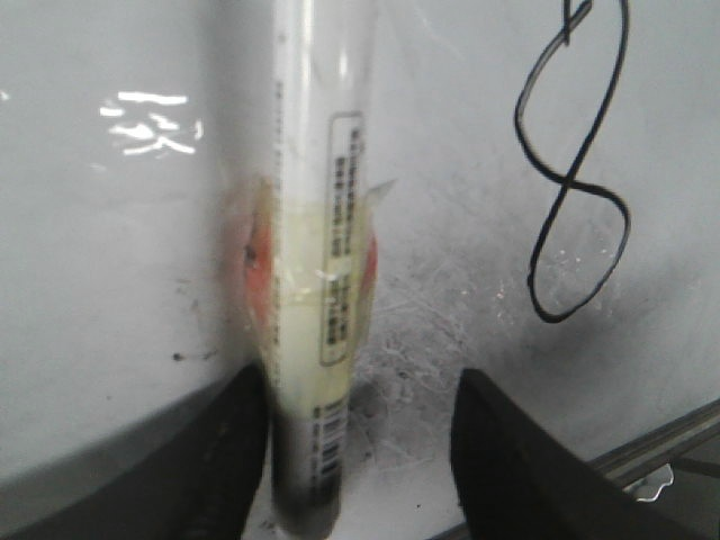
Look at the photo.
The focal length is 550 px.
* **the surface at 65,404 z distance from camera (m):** 0.105
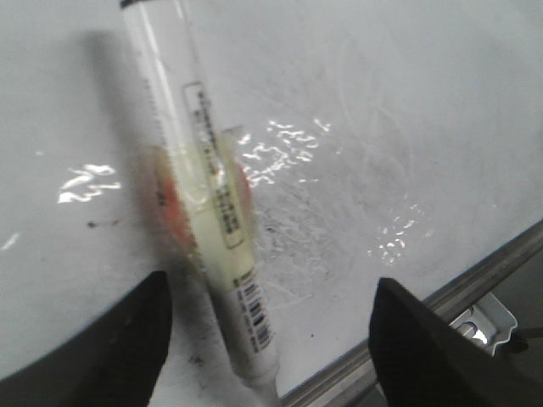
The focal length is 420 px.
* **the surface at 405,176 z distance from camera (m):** 0.216
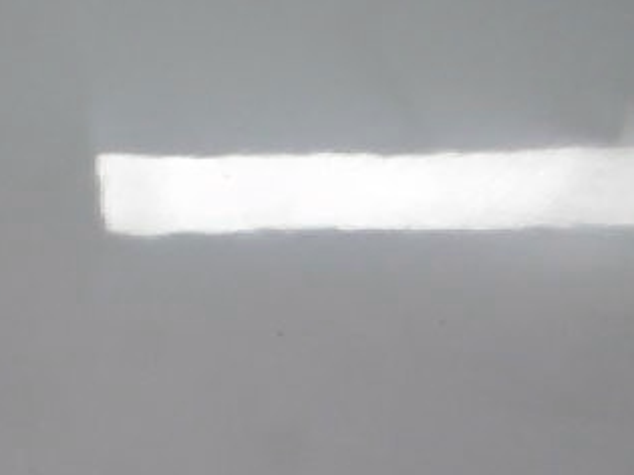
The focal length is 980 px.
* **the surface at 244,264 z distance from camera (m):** 0.218
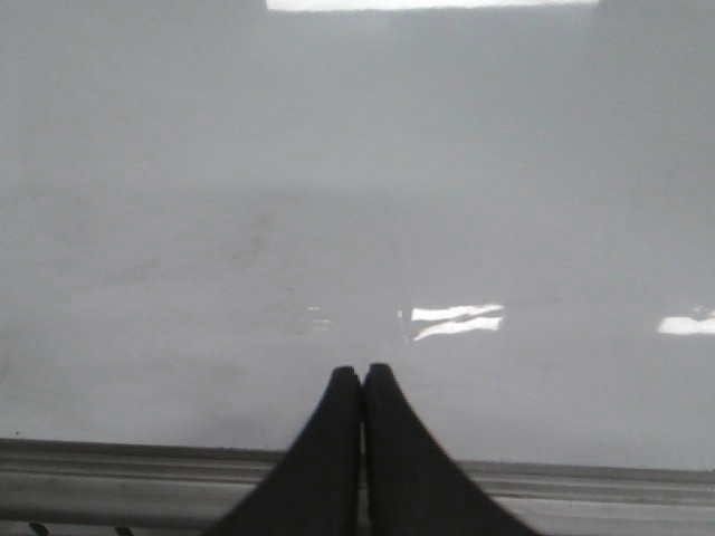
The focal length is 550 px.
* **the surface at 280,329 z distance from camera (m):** 0.156
